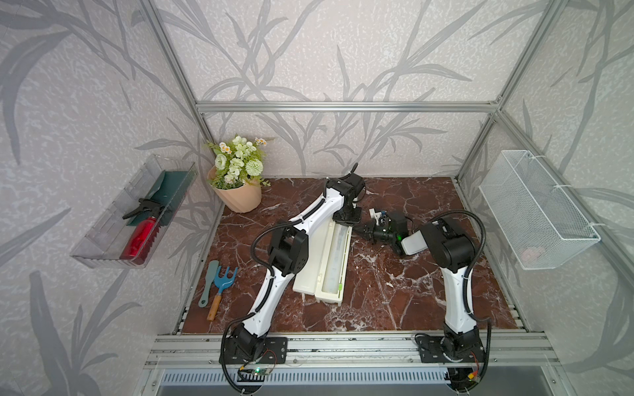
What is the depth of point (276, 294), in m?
0.631
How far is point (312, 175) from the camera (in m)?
1.253
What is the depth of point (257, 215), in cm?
108.7
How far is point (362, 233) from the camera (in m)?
0.943
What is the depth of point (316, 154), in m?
1.173
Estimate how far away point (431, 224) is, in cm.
64.6
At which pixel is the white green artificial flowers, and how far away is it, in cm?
(248, 156), 88.7 cm
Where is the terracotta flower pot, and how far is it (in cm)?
(248, 196), 97.1 cm
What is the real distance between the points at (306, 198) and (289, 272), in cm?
57.5
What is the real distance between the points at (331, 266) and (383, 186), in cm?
52.1
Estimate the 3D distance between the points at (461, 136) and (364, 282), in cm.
78.2
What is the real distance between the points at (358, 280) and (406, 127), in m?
0.679
